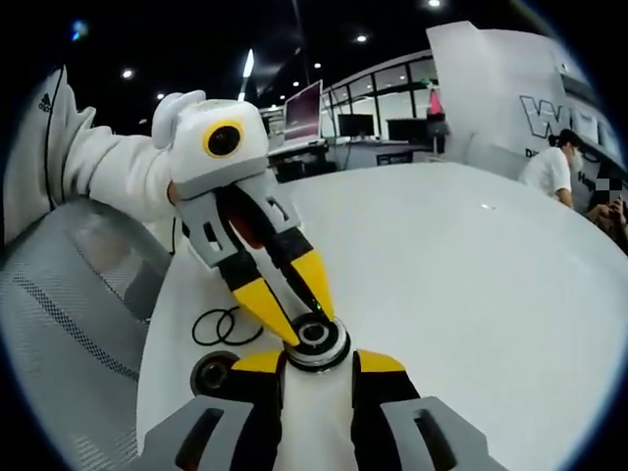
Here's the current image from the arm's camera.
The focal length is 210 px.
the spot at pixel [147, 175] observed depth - 0.150 m
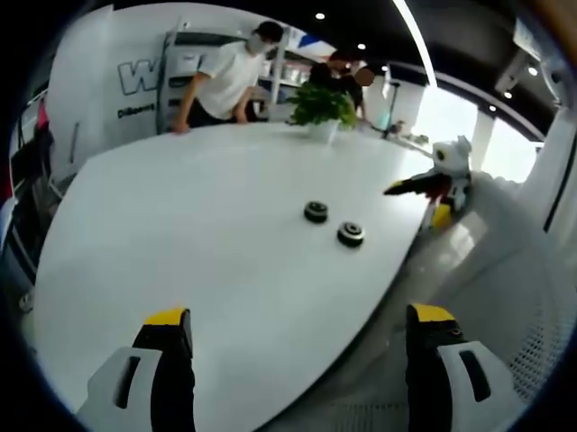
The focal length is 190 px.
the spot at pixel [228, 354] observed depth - 0.133 m
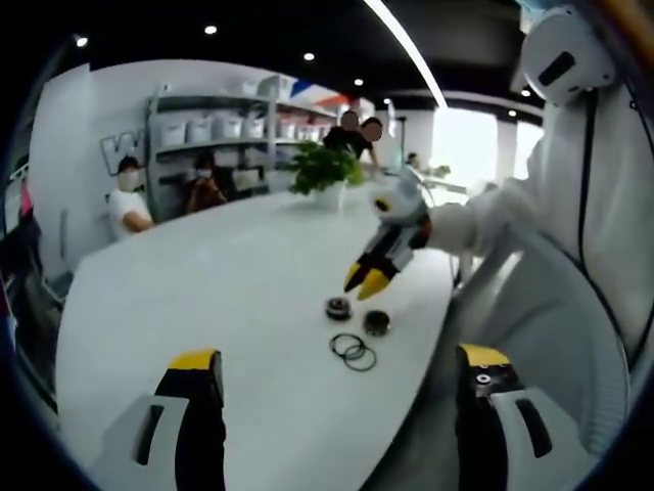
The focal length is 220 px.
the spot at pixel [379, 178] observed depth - 2.116 m
